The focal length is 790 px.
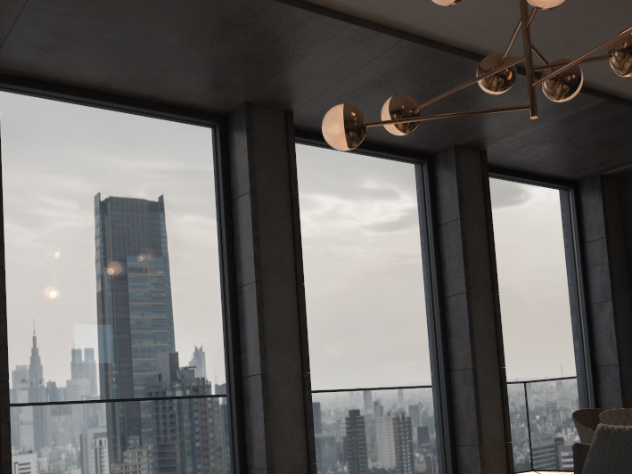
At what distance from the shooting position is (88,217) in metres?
4.89

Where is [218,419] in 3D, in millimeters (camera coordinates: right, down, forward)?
(-637, 1186, 5054)

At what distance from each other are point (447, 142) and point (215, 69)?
2241 millimetres

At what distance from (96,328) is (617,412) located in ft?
10.2

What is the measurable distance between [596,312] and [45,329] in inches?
200

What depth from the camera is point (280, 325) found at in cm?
517

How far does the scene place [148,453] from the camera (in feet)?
15.5

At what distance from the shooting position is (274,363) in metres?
5.08

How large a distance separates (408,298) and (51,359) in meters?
2.83

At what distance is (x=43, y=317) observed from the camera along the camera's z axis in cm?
459

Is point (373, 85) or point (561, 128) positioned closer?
point (373, 85)

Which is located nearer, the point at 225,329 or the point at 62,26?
the point at 62,26

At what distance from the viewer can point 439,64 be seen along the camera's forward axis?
5017mm

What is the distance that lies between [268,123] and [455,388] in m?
2.52

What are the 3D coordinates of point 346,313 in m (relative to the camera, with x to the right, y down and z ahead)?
(0.23, 0.57, 5.84)

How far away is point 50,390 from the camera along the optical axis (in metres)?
4.50

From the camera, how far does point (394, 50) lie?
4.80 metres

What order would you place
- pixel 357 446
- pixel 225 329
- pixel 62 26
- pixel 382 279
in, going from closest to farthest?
pixel 62 26, pixel 225 329, pixel 357 446, pixel 382 279

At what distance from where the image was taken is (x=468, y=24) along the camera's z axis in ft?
15.3

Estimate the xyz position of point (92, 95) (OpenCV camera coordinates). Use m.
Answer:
(-1.37, -0.85, 5.06)

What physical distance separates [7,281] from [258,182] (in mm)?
1701

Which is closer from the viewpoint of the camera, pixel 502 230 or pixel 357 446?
pixel 357 446

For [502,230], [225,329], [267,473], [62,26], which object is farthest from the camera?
[502,230]
